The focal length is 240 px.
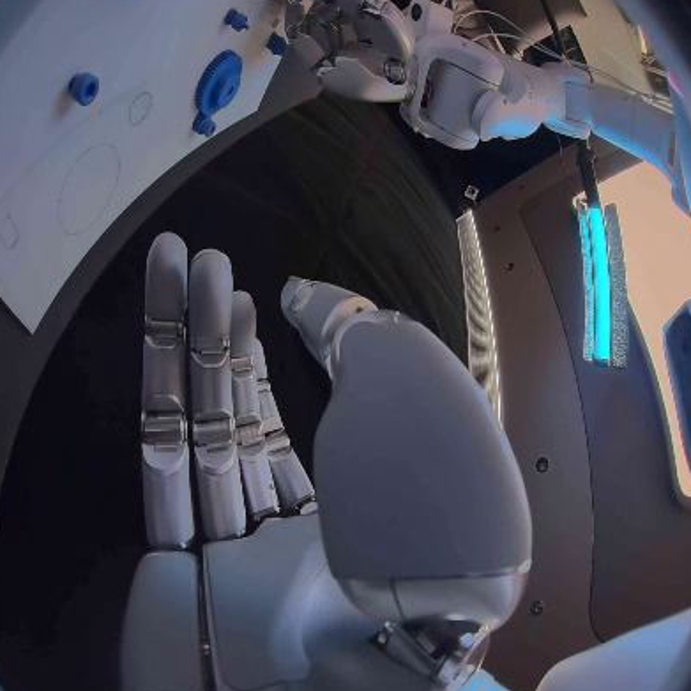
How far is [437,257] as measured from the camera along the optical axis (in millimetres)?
1922

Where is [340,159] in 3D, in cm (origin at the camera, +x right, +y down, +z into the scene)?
(-1.5, -86.4, 124.4)

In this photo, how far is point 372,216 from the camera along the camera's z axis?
132.1cm

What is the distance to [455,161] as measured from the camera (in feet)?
8.16

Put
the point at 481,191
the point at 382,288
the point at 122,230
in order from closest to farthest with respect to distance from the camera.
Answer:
the point at 122,230 < the point at 382,288 < the point at 481,191

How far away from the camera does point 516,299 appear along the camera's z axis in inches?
64.91

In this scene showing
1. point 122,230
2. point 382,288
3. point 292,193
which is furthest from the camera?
point 382,288

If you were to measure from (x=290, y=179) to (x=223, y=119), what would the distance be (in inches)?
29.26

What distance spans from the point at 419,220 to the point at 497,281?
32.83 inches

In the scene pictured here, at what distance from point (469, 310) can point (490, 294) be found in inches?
9.26

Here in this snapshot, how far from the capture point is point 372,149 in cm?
159.7

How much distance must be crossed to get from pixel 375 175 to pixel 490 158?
1.84m

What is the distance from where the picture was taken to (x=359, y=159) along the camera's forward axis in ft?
4.63

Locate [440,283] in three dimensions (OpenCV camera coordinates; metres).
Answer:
(0.767, -0.405, 1.831)

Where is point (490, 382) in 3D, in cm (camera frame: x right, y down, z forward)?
(104.5, 19.2, 153.9)

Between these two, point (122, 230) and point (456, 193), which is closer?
point (122, 230)

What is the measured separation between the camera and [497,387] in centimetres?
148.8

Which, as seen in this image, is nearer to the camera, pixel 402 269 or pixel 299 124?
pixel 299 124

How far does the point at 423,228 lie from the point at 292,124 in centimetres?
123.7

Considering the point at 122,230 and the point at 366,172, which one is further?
the point at 366,172

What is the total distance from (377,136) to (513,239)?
1.44 meters

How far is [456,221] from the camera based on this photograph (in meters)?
2.87

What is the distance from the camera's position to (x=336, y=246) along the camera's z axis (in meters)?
1.04
